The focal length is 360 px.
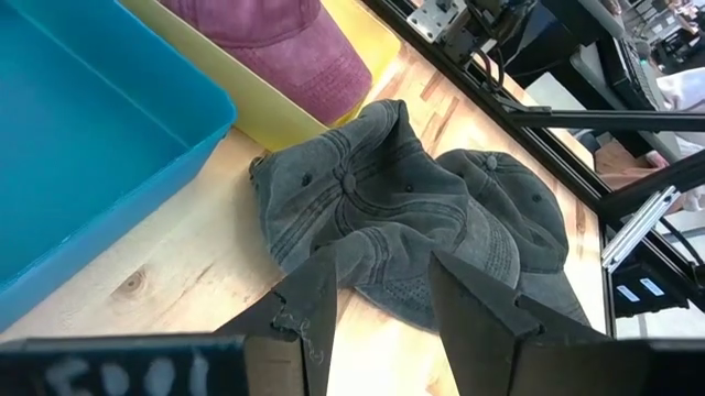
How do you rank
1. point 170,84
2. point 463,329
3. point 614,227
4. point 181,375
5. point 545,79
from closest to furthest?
point 181,375 → point 463,329 → point 170,84 → point 614,227 → point 545,79

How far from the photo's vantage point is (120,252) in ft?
0.71

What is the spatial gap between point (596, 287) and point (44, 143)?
23.96 inches

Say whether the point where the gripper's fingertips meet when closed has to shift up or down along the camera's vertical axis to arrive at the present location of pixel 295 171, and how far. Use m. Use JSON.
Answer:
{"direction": "up", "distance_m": 0.040}

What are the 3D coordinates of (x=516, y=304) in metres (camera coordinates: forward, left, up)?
(0.071, -0.032, -0.020)

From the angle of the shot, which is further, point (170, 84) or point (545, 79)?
point (545, 79)

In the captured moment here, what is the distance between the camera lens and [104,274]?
208mm

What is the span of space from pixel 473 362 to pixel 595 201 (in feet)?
2.06

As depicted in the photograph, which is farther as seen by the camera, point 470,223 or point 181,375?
point 470,223

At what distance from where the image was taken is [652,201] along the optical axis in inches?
20.59

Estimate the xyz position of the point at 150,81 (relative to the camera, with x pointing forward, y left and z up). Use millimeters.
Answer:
(254, 147, 86)

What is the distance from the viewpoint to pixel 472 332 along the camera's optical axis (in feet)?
0.26

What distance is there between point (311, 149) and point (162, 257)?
12.0cm

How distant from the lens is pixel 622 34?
2.317 feet

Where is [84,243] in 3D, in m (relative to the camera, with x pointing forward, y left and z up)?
(0.168, 0.129, -0.020)

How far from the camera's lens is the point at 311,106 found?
0.29m

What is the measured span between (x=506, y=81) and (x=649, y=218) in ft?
1.05

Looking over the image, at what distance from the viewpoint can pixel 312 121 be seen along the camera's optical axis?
26.7cm

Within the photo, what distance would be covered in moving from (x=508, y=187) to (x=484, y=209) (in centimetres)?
7.0

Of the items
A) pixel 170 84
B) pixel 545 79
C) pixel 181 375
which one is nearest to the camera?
pixel 181 375

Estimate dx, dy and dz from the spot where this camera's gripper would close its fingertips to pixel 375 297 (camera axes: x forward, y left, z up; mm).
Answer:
(172, -5, -57)

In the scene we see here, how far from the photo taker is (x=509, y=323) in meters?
0.06

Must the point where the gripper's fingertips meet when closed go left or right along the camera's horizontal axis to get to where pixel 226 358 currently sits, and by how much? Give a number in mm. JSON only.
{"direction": "left", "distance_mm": 23}

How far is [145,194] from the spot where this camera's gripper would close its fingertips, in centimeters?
14.6

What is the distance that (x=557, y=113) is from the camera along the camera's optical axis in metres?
0.52

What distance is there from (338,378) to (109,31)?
0.938 ft

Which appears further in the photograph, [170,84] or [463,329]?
[170,84]
